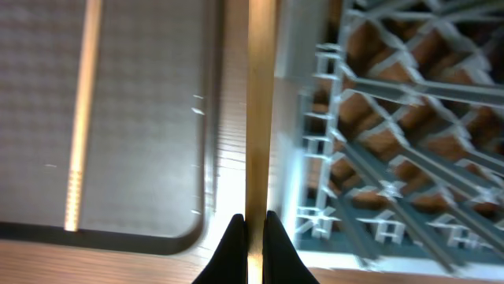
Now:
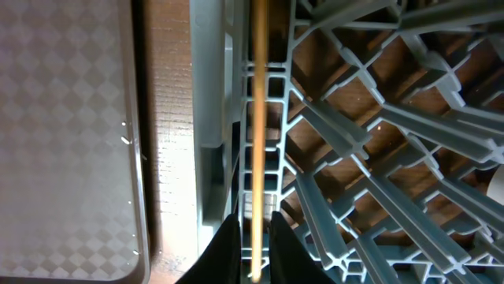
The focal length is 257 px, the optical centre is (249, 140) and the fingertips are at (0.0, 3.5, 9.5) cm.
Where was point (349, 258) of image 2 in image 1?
[388, 220]
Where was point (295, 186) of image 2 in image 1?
[342, 150]
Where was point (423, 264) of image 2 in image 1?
[451, 227]
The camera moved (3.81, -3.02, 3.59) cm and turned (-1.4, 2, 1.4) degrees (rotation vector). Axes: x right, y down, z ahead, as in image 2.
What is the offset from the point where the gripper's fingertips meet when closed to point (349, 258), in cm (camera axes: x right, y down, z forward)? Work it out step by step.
Same point in image 1: (388, 220)
Lens distortion: small
Without the rotation = (388, 220) rotated by (1.4, -2, -1.4) degrees = (377, 209)
Disparity in y = 209 − 258 = -49 px
Pixels from centre = 209 − 140 = 69 px
Depth = (focal length × move down − pixels from centre × move ahead) ÷ disparity = (257 × (-3.02) − 69 × 3.59) ÷ (-49) = (-776.14 − 247.71) ÷ (-49) = -1023.85 ÷ (-49) = 20.9 cm
Right of the camera = (x − centre x) × depth ÷ focal length = (349 − 249) × 20.9 ÷ 257 = 8.1 cm
Down from the camera = (y − centre y) × depth ÷ focal length = (258 − 140) × 20.9 ÷ 257 = 9.6 cm
From the fingertips = (right, down, depth) − fingertips = (8.1, 9.6, 20.9) − (0.0, 3.5, 9.5) = (8.1, 6.1, 11.4) cm
If I closed now, would that point be between the fingertips? no
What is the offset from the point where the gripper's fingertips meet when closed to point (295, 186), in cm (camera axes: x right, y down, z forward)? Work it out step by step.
Same point in image 1: (342, 150)
Lens distortion: small
Without the rotation = (342, 150) rotated by (1.4, -2, -1.4) degrees = (332, 141)
Disparity in y = 141 − 186 = -45 px
Pixels from centre = 141 − 140 = 1 px
Depth = (focal length × move down − pixels from centre × move ahead) ÷ disparity = (257 × (-3.02) − 1 × 3.59) ÷ (-45) = (-776.14 − 3.59) ÷ (-45) = -779.73 ÷ (-45) = 17.3 cm
Right of the camera = (x − centre x) × depth ÷ focal length = (295 − 249) × 17.3 ÷ 257 = 3.1 cm
Down from the camera = (y − centre y) × depth ÷ focal length = (186 − 140) × 17.3 ÷ 257 = 3.1 cm
From the fingertips = (right, down, depth) − fingertips = (3.1, 3.1, 17.3) − (0.0, 3.5, 9.5) = (3.1, -0.4, 7.8) cm
If I closed now, would that point be between the fingertips? no
